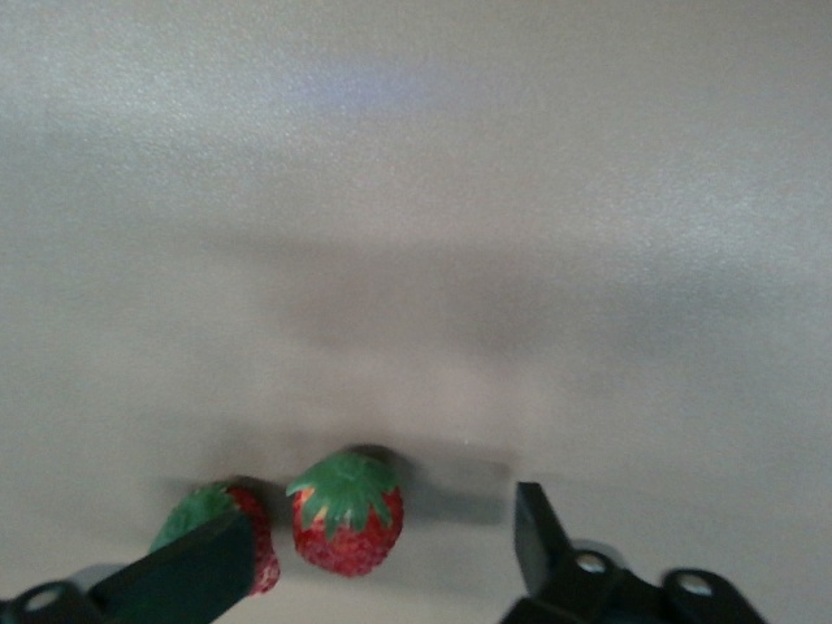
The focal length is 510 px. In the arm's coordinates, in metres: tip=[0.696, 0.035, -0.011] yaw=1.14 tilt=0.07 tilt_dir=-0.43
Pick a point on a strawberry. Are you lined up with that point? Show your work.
Strawberry: pixel (347, 512)
Going straight down, the gripper lands at: (386, 497)
Gap right in the image ≈ -0.008 m
Gap up in the image ≈ 0.014 m (measured parallel to the ground, though from here the point appears below the landing spot)
Image right, in the arm's axes = (cos(yaw), sin(yaw)) = (cos(1.14), sin(1.14)) = (0.418, 0.909)
Image up, in the arm's axes = (-sin(yaw), cos(yaw)) = (-0.909, 0.418)
Move = gap right × image right + gap up × image up = -0.008 × (0.418, 0.909) + 0.014 × (-0.909, 0.418) = (-0.016, -0.001) m
New position = tip + move = (0.696, 0.035) + (-0.016, -0.001) = (0.680, 0.034) m
Length of the move = √((-0.016)² + (-0.001)²) = 0.016 m
Lined up (within 0.02 m)? 0.016 < 0.02, so yes
